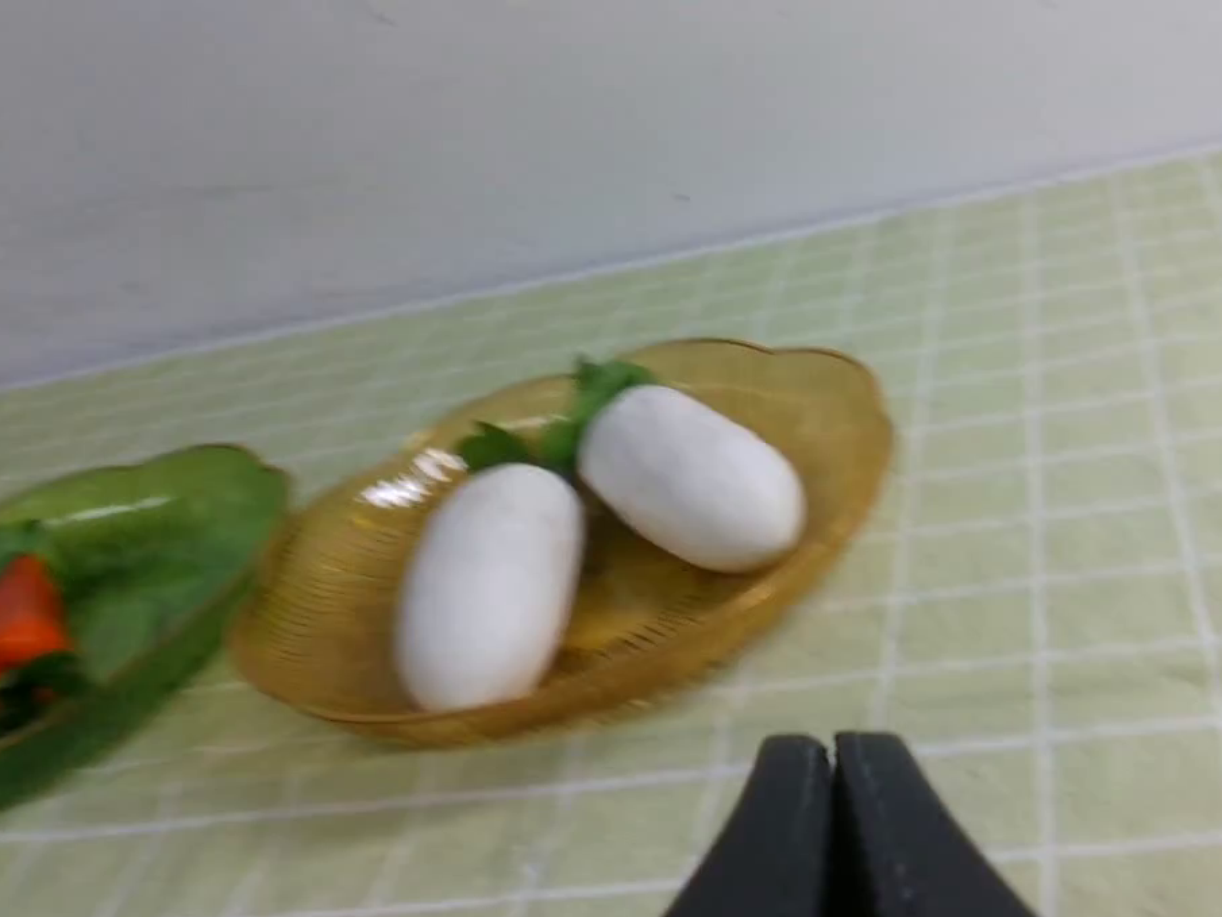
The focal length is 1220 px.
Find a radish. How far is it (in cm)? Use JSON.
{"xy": [492, 575], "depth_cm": 41.0}
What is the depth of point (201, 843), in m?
0.397
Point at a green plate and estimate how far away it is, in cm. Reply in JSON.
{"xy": [162, 524], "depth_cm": 58.2}
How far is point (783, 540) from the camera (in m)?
0.432
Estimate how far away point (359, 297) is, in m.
0.861
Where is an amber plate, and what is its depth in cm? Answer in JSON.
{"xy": [349, 551], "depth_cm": 49.7}
